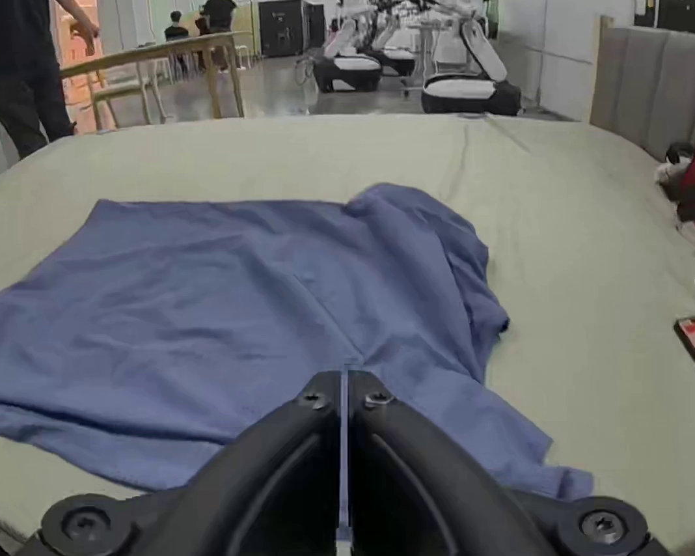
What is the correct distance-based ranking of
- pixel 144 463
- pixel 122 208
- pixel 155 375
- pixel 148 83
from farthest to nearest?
pixel 148 83 > pixel 122 208 > pixel 155 375 > pixel 144 463

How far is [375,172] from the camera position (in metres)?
0.67

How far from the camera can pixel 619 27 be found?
711mm

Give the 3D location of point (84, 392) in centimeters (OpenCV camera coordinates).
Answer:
(-23.4, 11.2, 27.2)

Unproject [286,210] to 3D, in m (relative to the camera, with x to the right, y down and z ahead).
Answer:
(-0.087, -0.095, 0.514)

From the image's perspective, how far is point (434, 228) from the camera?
0.43 meters

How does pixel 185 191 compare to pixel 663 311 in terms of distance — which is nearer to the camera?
pixel 663 311

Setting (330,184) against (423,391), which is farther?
(330,184)

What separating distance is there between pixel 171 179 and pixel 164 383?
0.53 m

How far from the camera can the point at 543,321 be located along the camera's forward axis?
13.81 inches

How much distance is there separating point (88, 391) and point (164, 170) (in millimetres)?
584

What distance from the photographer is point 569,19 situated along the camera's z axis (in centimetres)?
205.0

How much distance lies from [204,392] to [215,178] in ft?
1.65

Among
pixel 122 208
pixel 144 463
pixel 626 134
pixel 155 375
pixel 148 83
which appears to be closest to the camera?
pixel 144 463

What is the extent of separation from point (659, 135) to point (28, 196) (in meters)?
1.57

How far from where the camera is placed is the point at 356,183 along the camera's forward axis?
62.6 cm

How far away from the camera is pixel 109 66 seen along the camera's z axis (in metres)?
1.52

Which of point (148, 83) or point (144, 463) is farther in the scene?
point (148, 83)

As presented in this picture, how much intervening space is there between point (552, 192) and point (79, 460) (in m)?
0.75

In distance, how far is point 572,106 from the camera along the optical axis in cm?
238.0

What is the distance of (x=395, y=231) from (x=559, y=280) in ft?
0.69

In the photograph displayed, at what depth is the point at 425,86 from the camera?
2355 mm

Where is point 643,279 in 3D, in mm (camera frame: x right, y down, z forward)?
(383, 18, 382)
